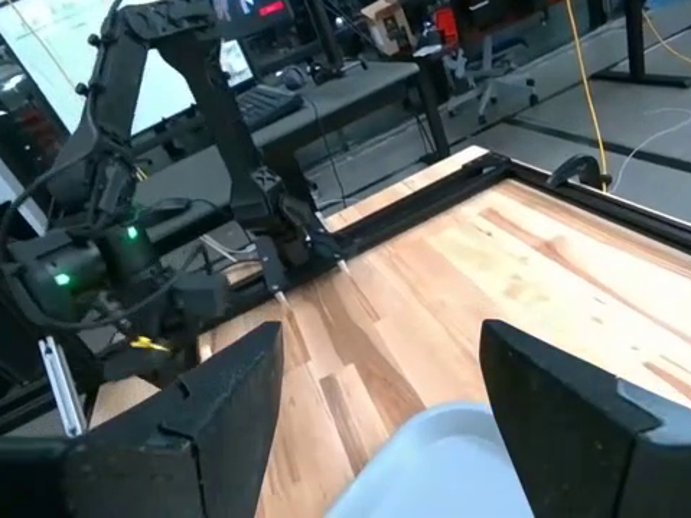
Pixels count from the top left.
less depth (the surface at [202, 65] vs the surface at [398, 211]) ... the surface at [202, 65]
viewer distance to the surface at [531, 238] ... 24.4 inches
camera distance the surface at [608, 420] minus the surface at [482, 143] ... -123.9 inches
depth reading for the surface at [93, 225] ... 17.0 inches
